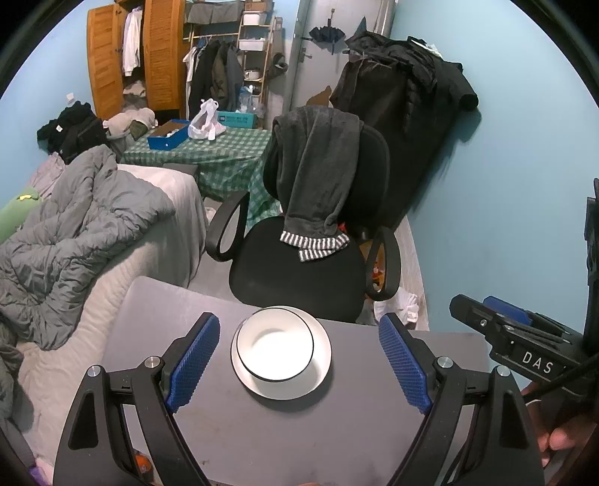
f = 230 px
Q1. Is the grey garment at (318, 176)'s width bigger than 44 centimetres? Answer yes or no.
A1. No.

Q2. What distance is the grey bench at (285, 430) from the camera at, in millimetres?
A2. 313 millimetres.

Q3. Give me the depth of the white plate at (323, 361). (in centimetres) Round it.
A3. 36 centimetres.

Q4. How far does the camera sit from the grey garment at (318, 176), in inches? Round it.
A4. 30 inches.

